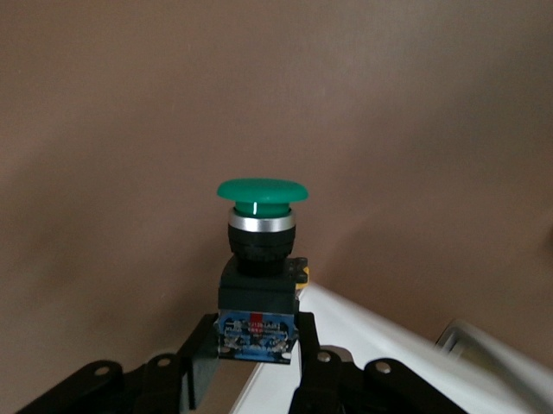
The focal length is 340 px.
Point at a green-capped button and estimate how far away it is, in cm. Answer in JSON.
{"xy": [260, 197], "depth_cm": 13.6}
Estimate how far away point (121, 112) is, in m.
0.315
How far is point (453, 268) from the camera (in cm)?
33.5
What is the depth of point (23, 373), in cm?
36.2
